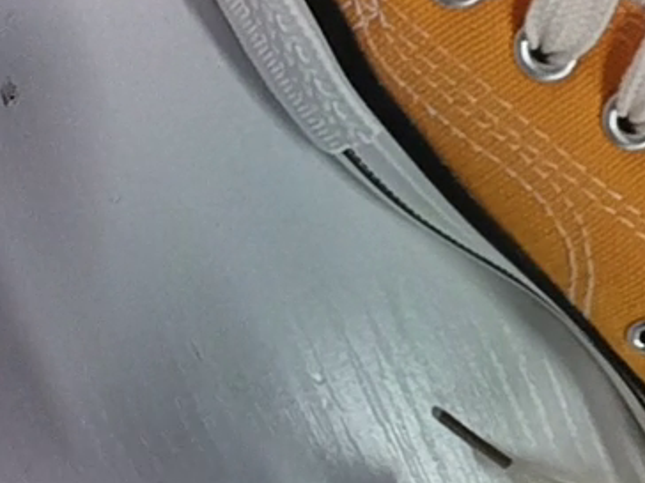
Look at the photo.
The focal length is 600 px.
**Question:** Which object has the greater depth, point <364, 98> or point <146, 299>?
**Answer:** point <146, 299>

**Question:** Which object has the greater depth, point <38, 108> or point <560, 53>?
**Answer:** point <38, 108>

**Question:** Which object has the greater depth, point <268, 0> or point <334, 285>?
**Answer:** point <334, 285>

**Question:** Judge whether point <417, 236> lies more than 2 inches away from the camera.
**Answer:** Yes

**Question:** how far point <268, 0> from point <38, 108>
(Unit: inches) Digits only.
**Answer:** 2.0

